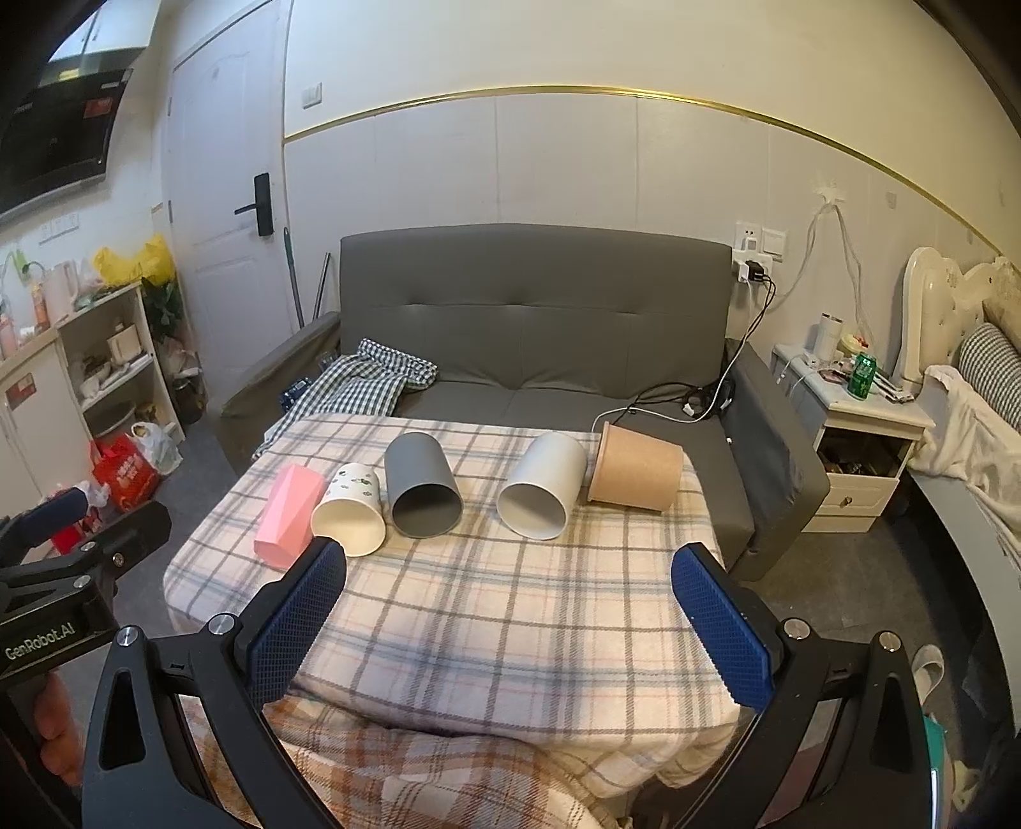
(1) If the brown cup near 636,467 slid steadily leftward across the picture while the white cup near 349,516 stayed put, would their side-to-side gap shrink at first?
A. yes B. no
Solution: A.
(2) Would the claim 'the brown cup near 636,467 sits to the left of the white cup near 349,516 from the camera's view' be accurate?
A. no B. yes
Solution: A.
